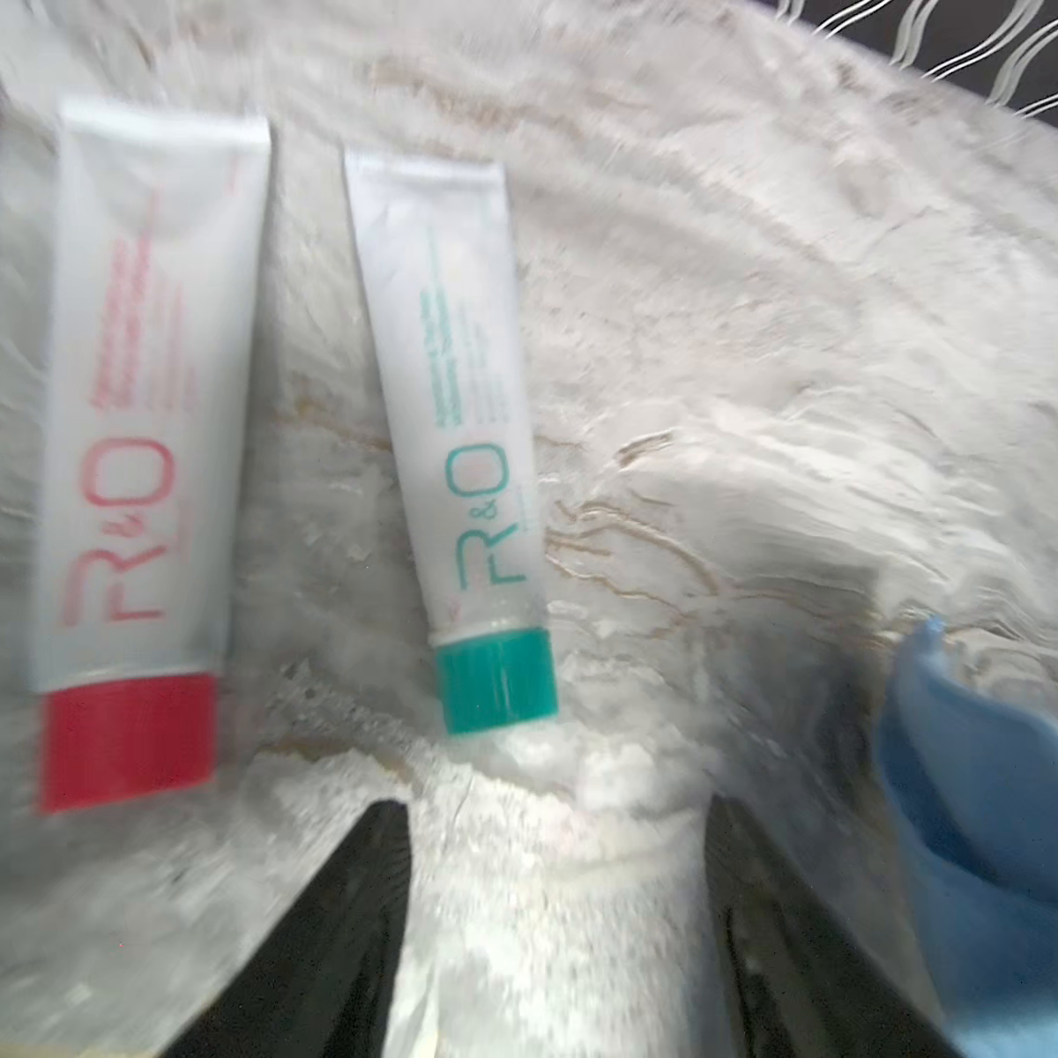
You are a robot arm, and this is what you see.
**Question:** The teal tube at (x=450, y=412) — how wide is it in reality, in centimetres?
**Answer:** 3.6 cm.

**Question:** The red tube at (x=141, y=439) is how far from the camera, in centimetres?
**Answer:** 12.3 cm.

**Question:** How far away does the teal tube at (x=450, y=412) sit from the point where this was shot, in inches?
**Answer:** 6.0 in.

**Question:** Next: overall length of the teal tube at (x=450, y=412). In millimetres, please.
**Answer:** 163 mm.

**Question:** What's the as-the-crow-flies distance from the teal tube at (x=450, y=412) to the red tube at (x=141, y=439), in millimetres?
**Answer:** 66 mm.

